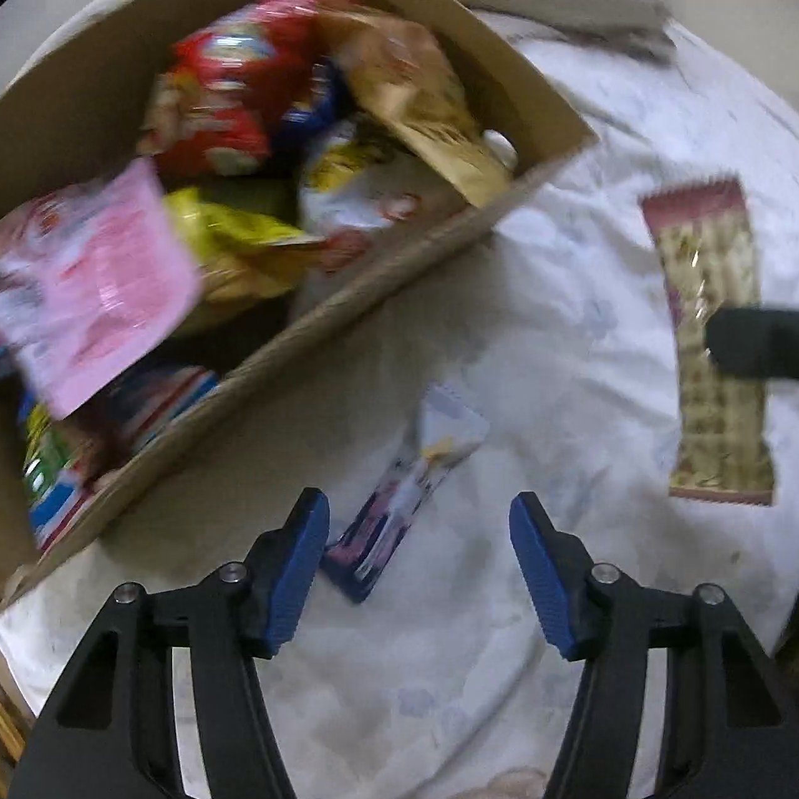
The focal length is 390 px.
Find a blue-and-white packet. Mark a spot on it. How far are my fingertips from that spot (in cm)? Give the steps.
Where the fingertips would meet: pixel (417, 500), depth ≈ 13.1 cm
Blue-and-white packet: pixel (408, 492), depth ≈ 14.9 cm
Ahead = object depth - fingertip depth = 14.9 - 13.1 = 1.8 cm
Right of the fingertips ≈ -0.3 cm
Down from the fingertips ≈ 0.2 cm
Total distance = √(ahead² + right² + down²) = √(1.8² + (-0.3)² + 0.2²) = 1.8 cm
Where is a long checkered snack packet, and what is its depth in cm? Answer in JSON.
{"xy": [723, 436], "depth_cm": 8.4}
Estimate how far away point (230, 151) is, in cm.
9.7
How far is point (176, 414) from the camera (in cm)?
11.2
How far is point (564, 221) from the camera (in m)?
0.184
